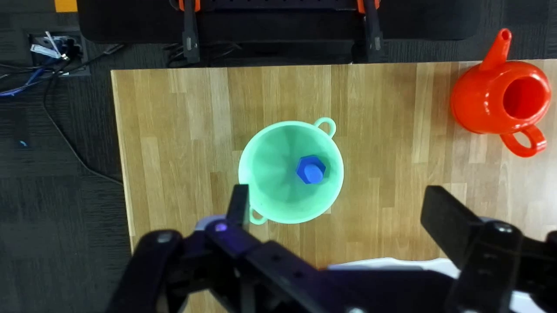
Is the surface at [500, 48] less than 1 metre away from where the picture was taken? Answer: Yes
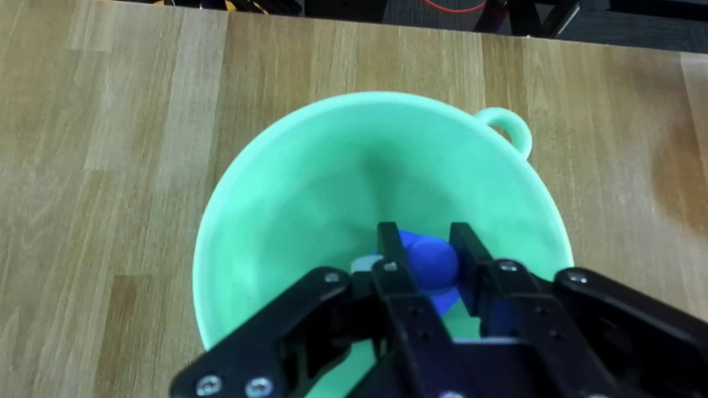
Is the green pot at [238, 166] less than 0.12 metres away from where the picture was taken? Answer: No
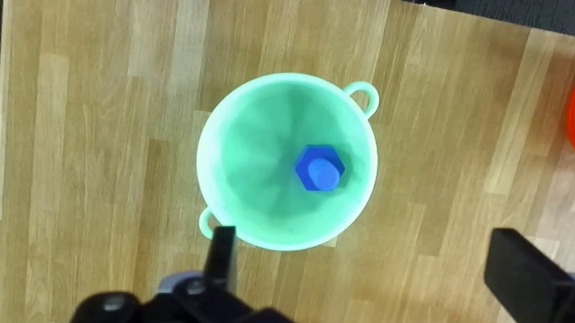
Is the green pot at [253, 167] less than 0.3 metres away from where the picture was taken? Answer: No
